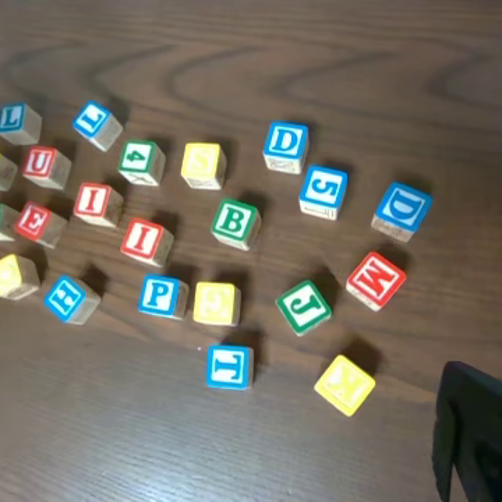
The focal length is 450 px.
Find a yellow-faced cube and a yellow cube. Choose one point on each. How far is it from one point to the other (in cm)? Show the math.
Yellow-faced cube: pixel (204, 165), depth ≈ 37.6 cm
Yellow cube: pixel (216, 297), depth ≈ 34.6 cm
Offset across the image ≈ 10.7 cm
Depth offset = 37.6 - 34.6 = 3.0 cm
Distance = √(offset across the image² + depth offset²) = √(10.7² + 3.0²) = 11.1 cm
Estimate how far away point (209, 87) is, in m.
0.43
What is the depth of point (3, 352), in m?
0.42
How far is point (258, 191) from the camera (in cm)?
39.0
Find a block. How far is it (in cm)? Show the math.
Location: (378, 278)
Edges: (359, 300), (389, 263)
Size in the image = √((389 - 359)² + (300 - 263)²) = 48 px
Real size ≈ 3.3 cm
Distance = focal length × real size / size in the image = 450 × 3.3 / 48 = 30.9 cm
